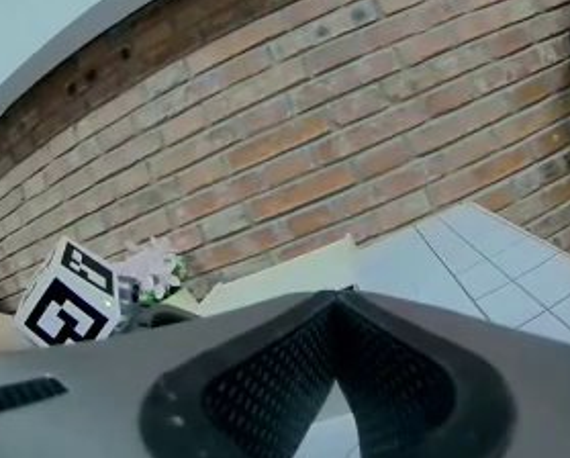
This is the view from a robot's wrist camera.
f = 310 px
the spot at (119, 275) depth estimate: 301 mm
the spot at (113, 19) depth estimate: 567 mm
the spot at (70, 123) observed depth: 734 mm
